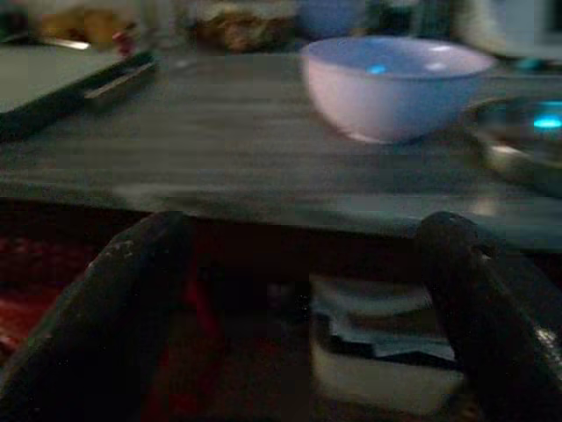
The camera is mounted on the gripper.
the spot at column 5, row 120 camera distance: 11.2 in.
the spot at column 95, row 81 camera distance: 14.6 in.
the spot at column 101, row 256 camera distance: 2.8 in.
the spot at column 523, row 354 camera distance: 2.3 in.
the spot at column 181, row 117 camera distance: 13.0 in.
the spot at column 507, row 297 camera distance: 2.5 in.
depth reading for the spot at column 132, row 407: 2.6 in.
